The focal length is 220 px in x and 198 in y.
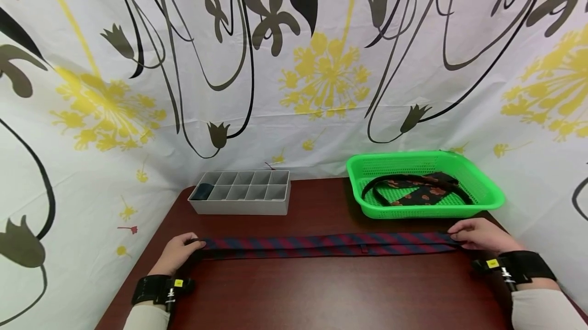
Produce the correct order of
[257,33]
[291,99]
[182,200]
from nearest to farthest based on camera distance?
[257,33]
[291,99]
[182,200]

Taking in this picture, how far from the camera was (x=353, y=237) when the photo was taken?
0.579m

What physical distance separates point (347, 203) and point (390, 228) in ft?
0.504

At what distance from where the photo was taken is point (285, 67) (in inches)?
21.27

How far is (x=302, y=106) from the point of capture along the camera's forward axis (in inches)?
24.02

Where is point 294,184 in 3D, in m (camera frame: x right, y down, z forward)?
(0.009, 0.081, 0.800)

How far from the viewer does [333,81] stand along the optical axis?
57.1 cm

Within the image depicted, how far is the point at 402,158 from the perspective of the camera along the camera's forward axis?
73.9cm

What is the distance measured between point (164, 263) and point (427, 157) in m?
0.835

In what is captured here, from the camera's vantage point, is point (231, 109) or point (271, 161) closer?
point (231, 109)

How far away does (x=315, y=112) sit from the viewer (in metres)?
0.623

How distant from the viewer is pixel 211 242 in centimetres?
59.1

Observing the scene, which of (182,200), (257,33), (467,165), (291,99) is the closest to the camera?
(257,33)

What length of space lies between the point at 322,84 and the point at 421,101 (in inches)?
11.35

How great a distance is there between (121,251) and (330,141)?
2.228 feet

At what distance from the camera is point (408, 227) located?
0.585 m

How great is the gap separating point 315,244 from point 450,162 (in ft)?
1.765

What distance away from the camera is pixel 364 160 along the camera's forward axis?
2.463 ft

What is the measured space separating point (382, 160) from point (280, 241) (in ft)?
1.485

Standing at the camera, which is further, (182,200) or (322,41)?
(182,200)

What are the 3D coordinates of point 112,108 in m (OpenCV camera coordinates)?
(-0.437, -0.152, 0.524)

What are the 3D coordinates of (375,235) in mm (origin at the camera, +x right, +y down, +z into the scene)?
(222, 210, 575)

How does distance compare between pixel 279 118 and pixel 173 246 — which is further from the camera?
pixel 279 118
